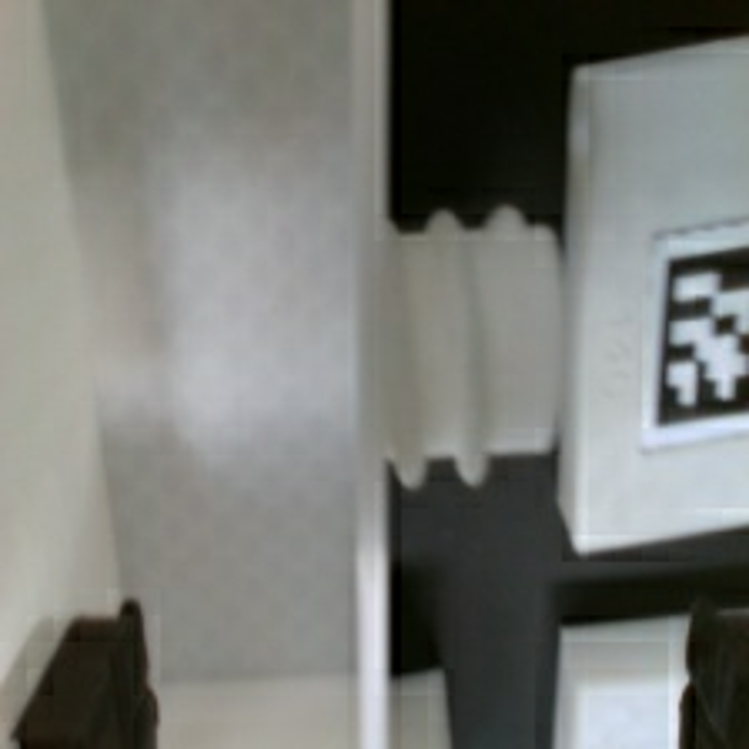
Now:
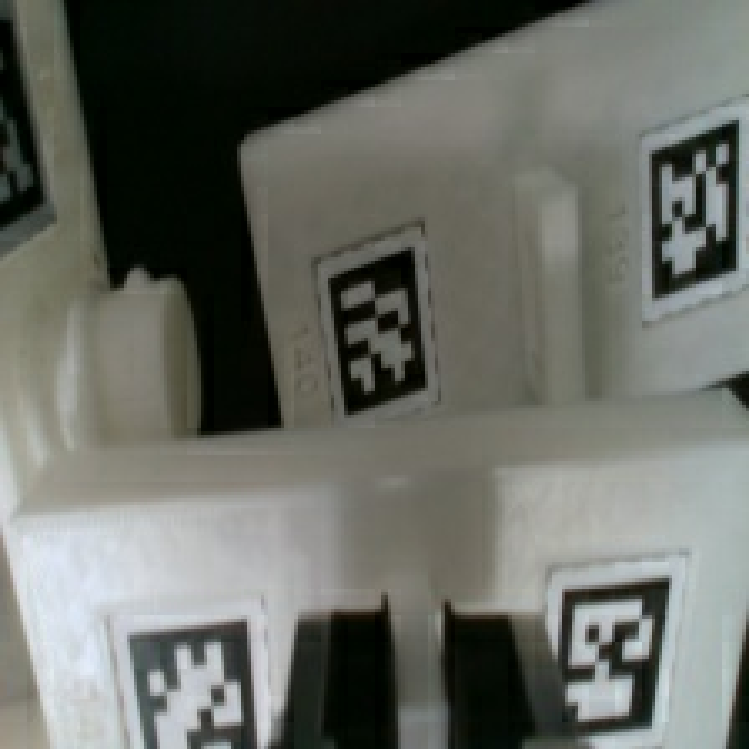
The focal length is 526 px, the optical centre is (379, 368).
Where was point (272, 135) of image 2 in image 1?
[624, 71]
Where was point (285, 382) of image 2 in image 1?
[594, 375]
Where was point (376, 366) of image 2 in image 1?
[699, 375]
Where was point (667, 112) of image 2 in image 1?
out of view
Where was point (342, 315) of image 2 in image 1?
[672, 308]
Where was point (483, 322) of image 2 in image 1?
out of view
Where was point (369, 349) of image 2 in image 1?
[695, 354]
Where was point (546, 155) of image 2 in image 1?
out of view
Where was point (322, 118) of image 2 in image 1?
[687, 62]
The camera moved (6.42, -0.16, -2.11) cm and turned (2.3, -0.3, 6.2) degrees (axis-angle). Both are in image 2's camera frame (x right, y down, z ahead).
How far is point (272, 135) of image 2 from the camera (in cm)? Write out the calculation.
Same point in image 1: (624, 71)
Lens distortion: small, but non-square pixels can throw off triangulation
Estimated depth ≈ 11.6 cm
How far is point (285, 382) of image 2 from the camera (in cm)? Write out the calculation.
Same point in image 1: (594, 375)
Lens distortion: small
Corrected for the turn = (594, 375) rotated by (-2.3, 0.3, -6.2) degrees = (598, 373)
Disparity in x = 598 - 285 = 313 px
Pixels from centre = 598 - 379 = 219 px
Depth = (focal length · move right - pixels from centre · move ahead) / disparity = (526 · 6.42 - 219 · (-2.11)) / 313 = (3376.92 - (-462.09)) / 313 = 3839.01 / 313 = 12.3 cm
